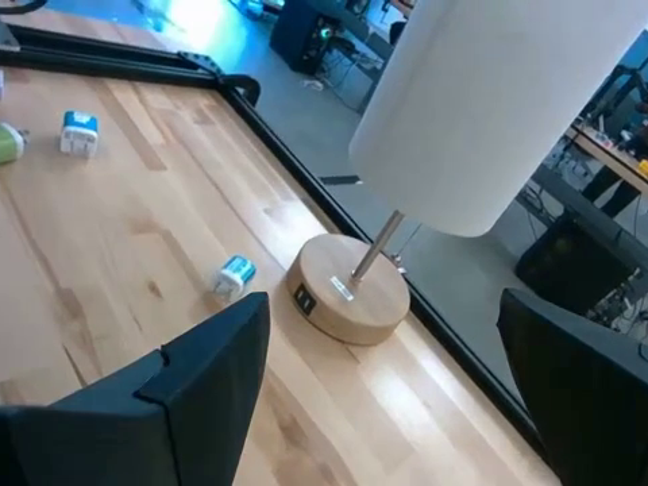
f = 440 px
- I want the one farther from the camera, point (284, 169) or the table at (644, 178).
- the table at (644, 178)
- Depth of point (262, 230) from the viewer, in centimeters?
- approximately 53.9 centimeters
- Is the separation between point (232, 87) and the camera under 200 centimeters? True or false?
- true
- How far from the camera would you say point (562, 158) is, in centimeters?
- approximately 325.2 centimeters
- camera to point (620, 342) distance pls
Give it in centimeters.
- approximately 7.2 centimeters
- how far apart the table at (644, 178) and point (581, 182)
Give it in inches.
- approximately 28.9 inches
